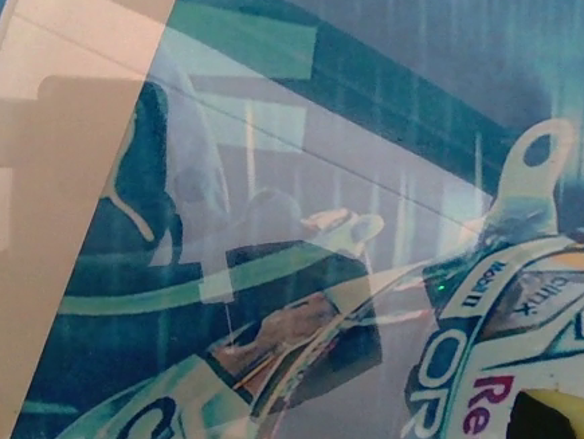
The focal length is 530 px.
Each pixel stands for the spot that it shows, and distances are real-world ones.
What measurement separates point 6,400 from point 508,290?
4.31 inches

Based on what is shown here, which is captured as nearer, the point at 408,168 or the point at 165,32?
the point at 165,32

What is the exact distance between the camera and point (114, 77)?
0.296 ft

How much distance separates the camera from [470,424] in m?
0.13

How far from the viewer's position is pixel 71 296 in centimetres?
9.2

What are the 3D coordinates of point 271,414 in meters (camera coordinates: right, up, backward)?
(-0.004, -0.041, -0.110)

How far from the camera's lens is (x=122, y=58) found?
9.0 cm

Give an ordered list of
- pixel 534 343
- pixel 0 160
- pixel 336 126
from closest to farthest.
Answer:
pixel 0 160, pixel 336 126, pixel 534 343

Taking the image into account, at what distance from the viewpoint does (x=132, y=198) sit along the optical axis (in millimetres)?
94

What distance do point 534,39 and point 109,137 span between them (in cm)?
9.5

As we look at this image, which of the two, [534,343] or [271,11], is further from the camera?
[534,343]

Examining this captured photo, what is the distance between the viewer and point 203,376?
0.10 metres

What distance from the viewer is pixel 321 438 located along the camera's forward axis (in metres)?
0.12

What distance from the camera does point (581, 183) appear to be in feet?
0.43

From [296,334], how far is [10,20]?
7.9 centimetres

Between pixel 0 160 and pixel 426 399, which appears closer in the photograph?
pixel 0 160

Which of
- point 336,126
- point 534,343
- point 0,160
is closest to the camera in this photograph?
point 0,160

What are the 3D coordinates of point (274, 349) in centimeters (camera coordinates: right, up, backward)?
(-0.4, -2.7, -10.8)

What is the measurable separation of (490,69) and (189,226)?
0.07m

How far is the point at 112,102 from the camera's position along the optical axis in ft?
0.30

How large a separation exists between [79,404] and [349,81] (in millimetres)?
81

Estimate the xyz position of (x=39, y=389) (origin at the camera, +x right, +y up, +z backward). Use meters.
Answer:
(-0.046, -0.031, -0.092)
